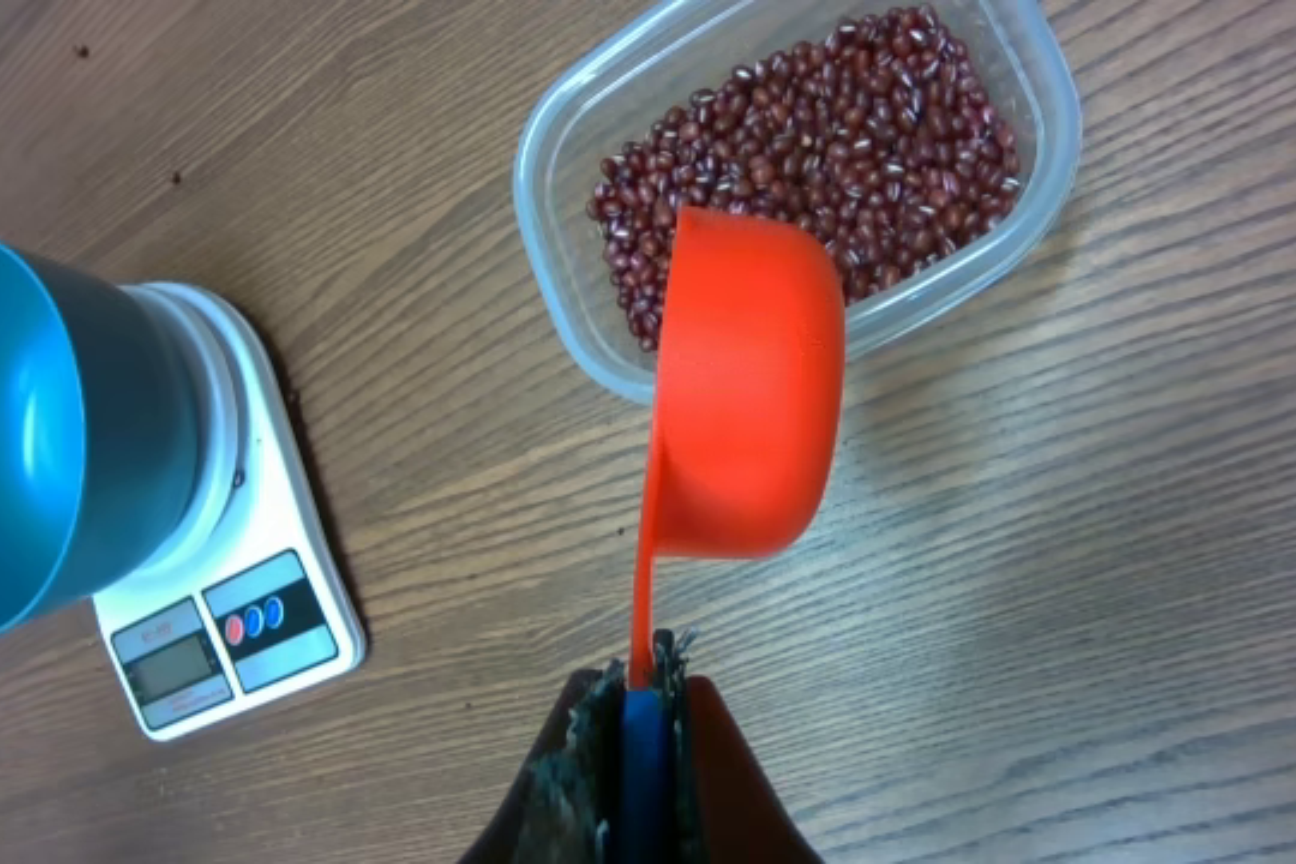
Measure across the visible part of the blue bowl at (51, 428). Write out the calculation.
Real size ≈ 13.6 cm
Edges: (51, 262), (51, 608)
Apparent size = 608 - 262 = 346 px
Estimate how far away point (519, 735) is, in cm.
33.8
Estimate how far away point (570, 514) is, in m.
0.329
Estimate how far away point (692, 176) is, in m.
0.263
